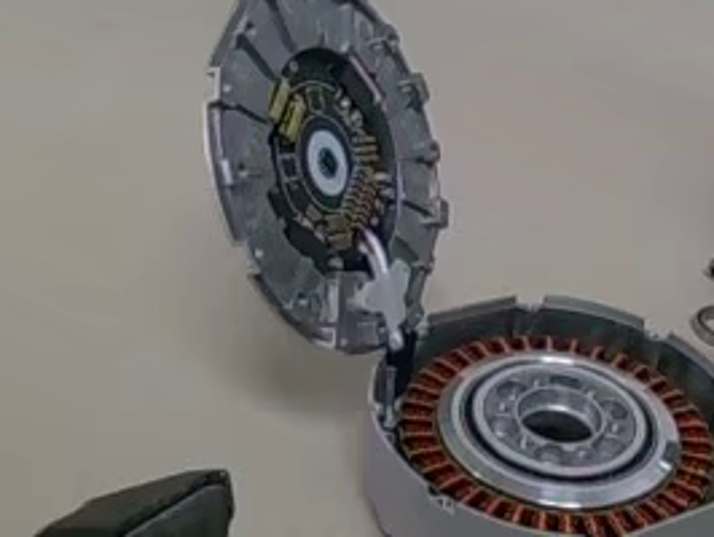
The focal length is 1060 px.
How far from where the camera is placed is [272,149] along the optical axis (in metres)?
0.23

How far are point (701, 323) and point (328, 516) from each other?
13.2 centimetres

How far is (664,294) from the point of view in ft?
1.03

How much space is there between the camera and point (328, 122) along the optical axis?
245 mm

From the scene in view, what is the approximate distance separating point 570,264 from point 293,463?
12.2cm

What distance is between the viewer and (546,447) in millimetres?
224

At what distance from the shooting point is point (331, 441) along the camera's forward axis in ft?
0.83

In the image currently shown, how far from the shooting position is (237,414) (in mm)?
259

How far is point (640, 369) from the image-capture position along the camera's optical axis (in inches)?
9.67

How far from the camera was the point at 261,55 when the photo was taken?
0.747ft

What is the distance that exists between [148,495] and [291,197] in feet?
0.47

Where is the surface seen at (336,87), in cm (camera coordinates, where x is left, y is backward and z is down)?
(0.4, -24.9, -4.1)

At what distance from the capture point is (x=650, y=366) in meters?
0.25

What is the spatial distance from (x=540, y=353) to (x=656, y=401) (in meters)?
0.03

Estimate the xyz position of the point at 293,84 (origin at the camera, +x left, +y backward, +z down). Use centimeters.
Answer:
(1.3, -23.7, -3.9)

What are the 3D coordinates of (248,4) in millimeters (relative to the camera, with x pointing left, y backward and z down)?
(22, -227, -54)
